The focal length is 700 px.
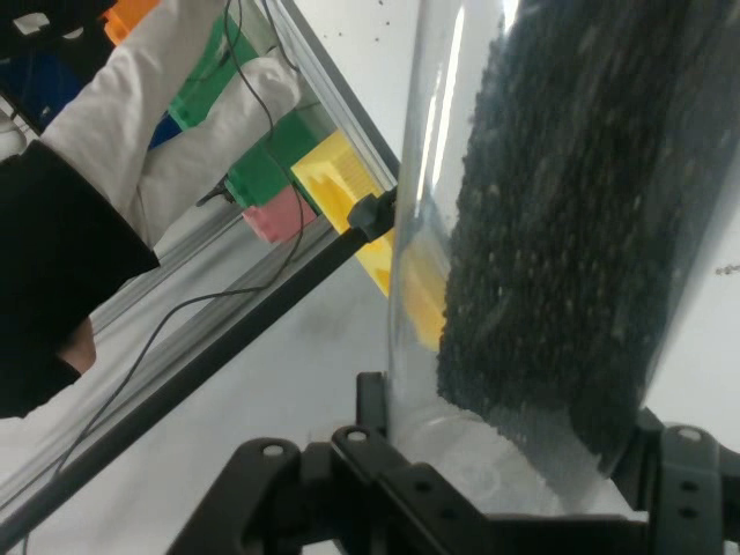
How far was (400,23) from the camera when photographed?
1.423ft

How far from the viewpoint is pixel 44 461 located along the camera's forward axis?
2109 millimetres

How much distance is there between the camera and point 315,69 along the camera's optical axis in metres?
0.71

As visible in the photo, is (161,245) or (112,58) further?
(161,245)

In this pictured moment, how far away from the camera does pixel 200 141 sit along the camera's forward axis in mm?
1855

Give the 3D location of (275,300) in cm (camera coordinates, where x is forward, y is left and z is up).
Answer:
(61.1, 8.2, -2.0)

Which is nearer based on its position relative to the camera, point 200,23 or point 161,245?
point 200,23

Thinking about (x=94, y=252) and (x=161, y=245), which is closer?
(x=94, y=252)

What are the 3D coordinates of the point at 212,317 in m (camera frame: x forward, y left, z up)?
(2.230, 0.502, -0.127)

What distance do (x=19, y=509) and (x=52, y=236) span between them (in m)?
1.21

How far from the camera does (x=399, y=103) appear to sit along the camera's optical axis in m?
0.51

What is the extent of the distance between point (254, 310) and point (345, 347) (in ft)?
3.06

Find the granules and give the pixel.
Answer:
(567, 231)

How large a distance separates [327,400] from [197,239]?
214.2 cm

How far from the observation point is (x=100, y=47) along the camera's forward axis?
7.997 ft

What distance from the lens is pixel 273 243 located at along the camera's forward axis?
8.150ft

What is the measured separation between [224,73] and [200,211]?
68.93 inches

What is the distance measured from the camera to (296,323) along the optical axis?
1.79 m
